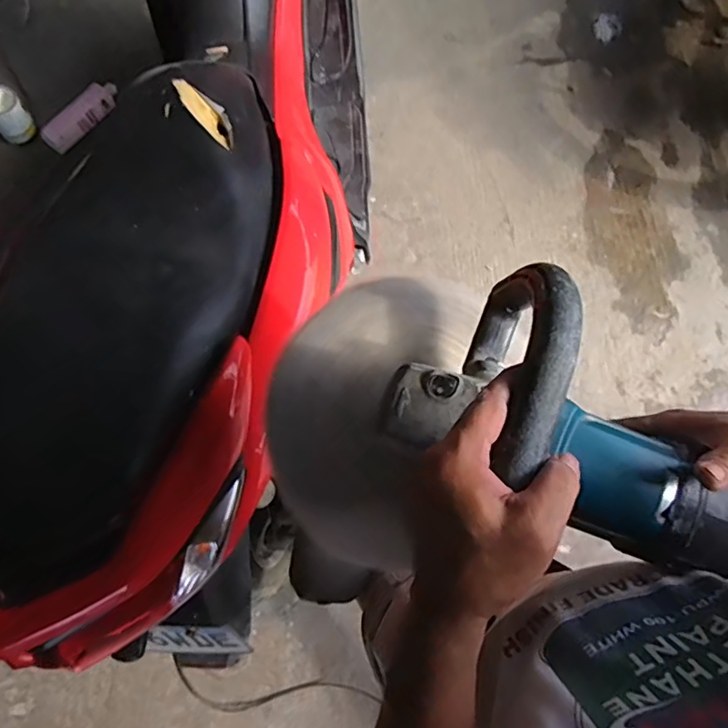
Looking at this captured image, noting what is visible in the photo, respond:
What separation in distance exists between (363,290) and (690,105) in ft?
5.629

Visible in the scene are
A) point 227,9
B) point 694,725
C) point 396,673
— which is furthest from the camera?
point 227,9

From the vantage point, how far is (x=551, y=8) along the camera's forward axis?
1.795m

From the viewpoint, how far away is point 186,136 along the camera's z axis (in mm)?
781

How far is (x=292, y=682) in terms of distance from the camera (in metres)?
1.235

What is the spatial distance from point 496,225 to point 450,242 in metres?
0.150

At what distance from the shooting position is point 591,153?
1634 mm

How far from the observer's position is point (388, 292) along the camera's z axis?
0.496 metres

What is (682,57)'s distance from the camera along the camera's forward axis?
1746 mm

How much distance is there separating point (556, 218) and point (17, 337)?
142.9 cm

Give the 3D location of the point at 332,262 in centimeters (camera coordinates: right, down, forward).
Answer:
(-4.5, -14.3, 77.9)

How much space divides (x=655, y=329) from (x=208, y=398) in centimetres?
131.4

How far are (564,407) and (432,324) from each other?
150 millimetres

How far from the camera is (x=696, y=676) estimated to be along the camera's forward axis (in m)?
0.292

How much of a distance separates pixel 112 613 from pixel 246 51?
99.0cm

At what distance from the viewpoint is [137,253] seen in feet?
2.218

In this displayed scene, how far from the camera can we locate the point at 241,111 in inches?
33.64

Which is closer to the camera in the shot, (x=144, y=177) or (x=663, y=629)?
(x=663, y=629)

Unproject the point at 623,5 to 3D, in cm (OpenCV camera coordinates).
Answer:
(82.1, -113.4, 176.3)

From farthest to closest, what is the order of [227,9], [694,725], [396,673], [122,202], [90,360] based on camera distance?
[227,9] → [122,202] → [90,360] → [396,673] → [694,725]

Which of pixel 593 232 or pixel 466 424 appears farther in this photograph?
pixel 593 232

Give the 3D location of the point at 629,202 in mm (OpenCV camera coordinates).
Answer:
(765, -464, 1607)

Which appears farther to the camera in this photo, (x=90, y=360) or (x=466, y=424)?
(x=90, y=360)
